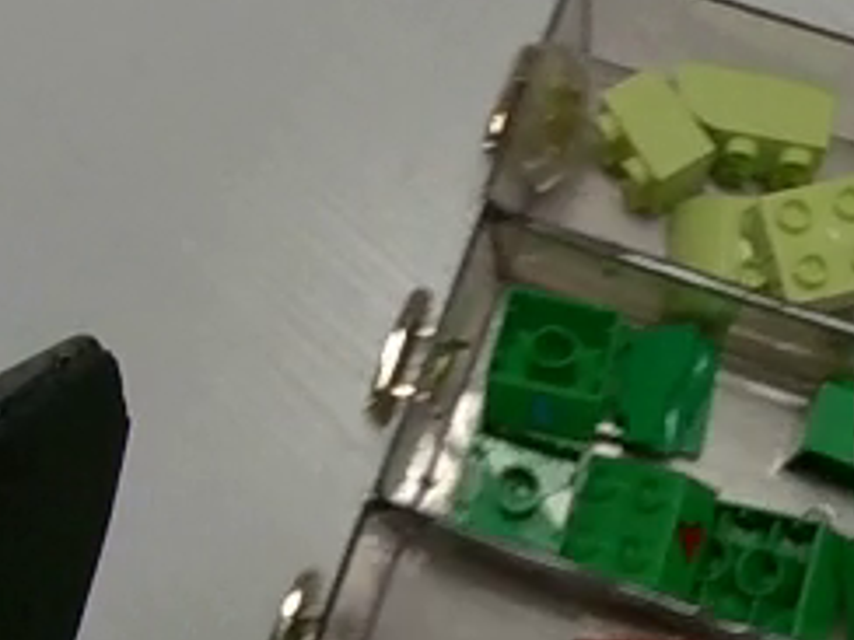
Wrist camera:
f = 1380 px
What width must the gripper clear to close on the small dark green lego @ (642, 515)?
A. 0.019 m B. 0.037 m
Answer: B.
